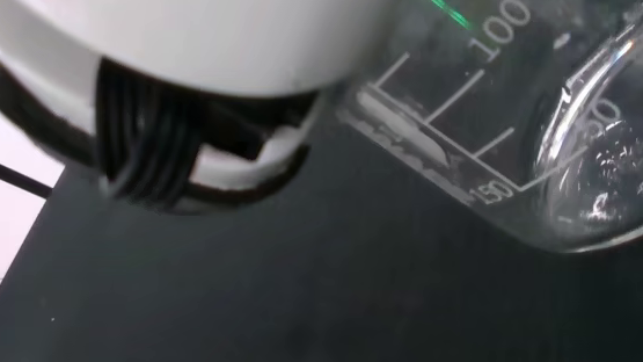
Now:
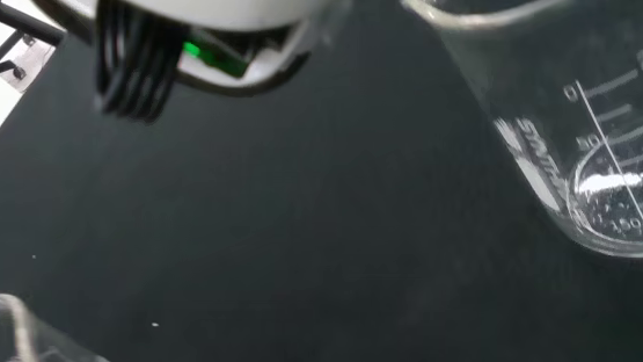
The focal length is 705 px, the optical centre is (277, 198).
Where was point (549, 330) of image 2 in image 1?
[589, 324]
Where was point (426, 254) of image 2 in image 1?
[418, 237]
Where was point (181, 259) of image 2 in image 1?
[168, 296]
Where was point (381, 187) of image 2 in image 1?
[368, 159]
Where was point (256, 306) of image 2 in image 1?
[231, 344]
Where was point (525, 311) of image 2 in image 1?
[551, 299]
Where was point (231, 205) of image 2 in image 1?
[217, 222]
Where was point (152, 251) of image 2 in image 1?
[144, 292]
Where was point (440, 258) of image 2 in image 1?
[435, 238]
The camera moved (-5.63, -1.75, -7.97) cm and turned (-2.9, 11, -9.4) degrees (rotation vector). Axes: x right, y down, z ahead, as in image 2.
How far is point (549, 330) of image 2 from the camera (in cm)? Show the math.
Match in image 1: (589, 324)
Lens distortion: small
Corrected for the turn = (589, 324) rotated by (2.9, -11, 9.4) degrees = (417, 316)
Disparity in x = 417 − 549 = -132 px
Pixels from centre = 417 − 277 = 140 px
Depth = (focal length × move right − pixels from centre × move ahead) / disparity = (705 × (-5.63) − 140 × (-7.97)) / (-132) = (-3969.15 − (-1115.8)) / (-132) = -2853.35 / (-132) = 21.6 cm
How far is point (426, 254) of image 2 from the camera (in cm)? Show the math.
Match in image 1: (418, 237)
Lens distortion: small
Corrected for the turn = (418, 237) rotated by (2.9, -11, 9.4) degrees = (276, 212)
Disparity in x = 276 − 426 = -150 px
Pixels from centre = 276 − 277 = -1 px
Depth = (focal length × move right − pixels from centre × move ahead) / disparity = (705 × (-5.63) − (-1) × (-7.97)) / (-150) = (-3969.15 − 7.97) / (-150) = -3977.12 / (-150) = 26.5 cm
